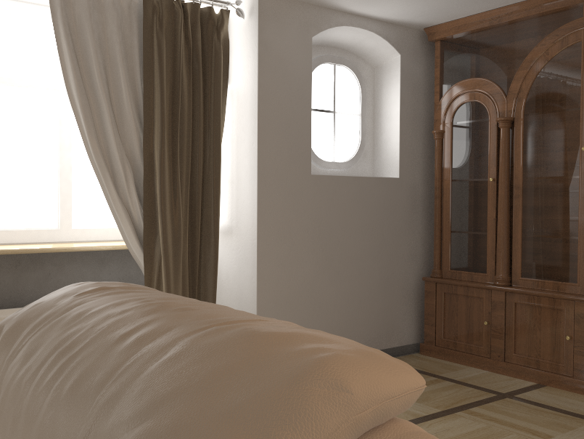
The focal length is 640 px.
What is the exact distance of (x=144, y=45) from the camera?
3.44 m

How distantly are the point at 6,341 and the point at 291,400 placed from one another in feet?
2.38

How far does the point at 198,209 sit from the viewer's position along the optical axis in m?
3.68

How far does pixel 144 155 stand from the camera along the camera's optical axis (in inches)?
136

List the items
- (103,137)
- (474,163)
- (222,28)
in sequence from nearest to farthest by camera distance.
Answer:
(103,137) < (222,28) < (474,163)

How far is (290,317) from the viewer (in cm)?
397

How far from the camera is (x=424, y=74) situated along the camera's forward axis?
4.67 m

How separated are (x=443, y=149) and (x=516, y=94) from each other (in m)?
0.64

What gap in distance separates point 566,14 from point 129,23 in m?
2.51

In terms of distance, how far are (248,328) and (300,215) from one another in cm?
312

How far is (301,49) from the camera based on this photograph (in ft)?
13.0

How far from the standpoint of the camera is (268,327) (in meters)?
0.89

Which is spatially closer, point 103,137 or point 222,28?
point 103,137

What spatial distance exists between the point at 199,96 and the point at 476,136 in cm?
188

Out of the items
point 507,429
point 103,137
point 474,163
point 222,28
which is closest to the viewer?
point 507,429

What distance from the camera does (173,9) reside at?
354 centimetres

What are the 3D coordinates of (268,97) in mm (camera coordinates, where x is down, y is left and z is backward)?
(-722, 143, -3821)

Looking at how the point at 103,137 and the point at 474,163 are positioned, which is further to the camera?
the point at 474,163

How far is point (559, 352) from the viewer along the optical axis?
384 cm

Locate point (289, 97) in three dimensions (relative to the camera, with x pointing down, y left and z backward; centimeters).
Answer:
(-74, 1, -392)

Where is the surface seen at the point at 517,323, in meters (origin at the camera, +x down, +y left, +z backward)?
(0.64, -1.39, -4.05)

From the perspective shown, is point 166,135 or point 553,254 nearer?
point 166,135

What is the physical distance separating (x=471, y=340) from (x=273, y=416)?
3.85 metres
